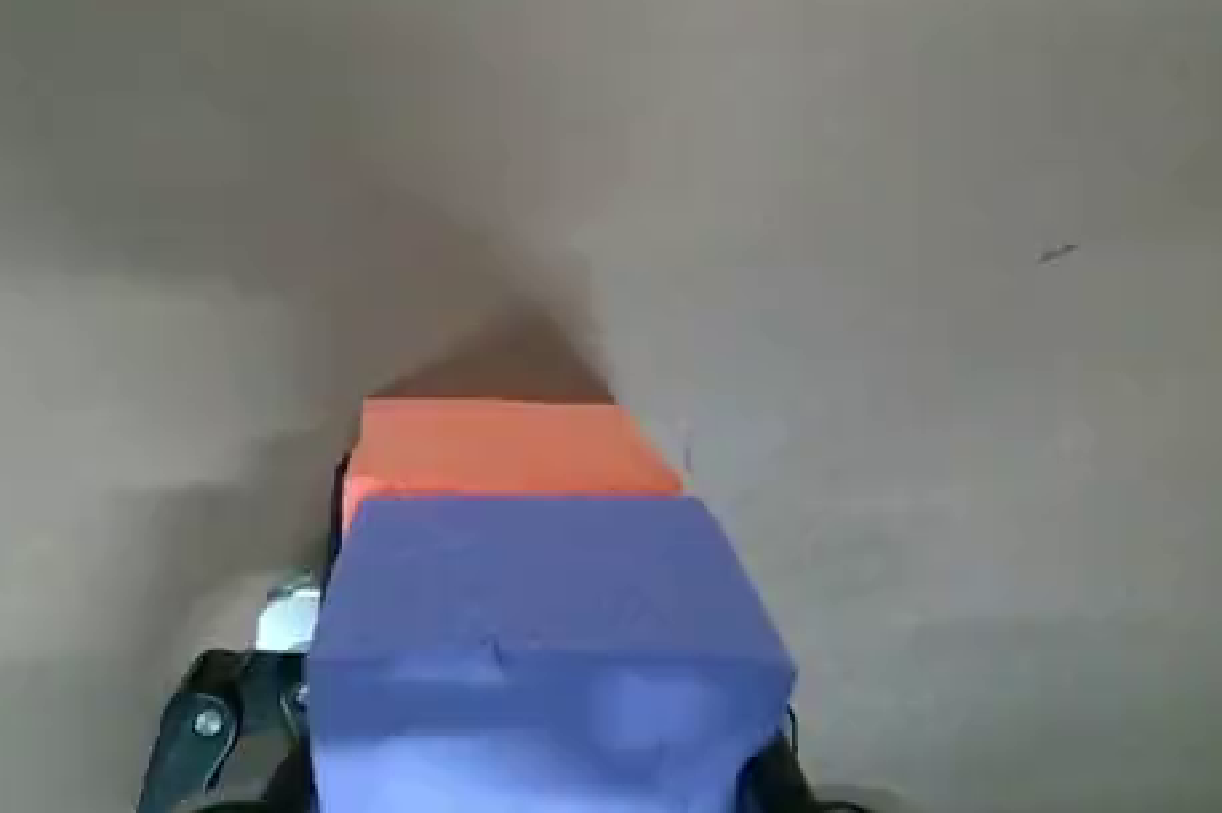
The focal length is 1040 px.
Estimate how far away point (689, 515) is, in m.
0.168
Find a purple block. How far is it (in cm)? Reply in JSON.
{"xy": [545, 678], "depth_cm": 12.2}
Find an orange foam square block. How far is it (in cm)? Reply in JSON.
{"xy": [422, 446], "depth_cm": 20.0}
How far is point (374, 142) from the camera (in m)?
0.224
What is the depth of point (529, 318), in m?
0.237
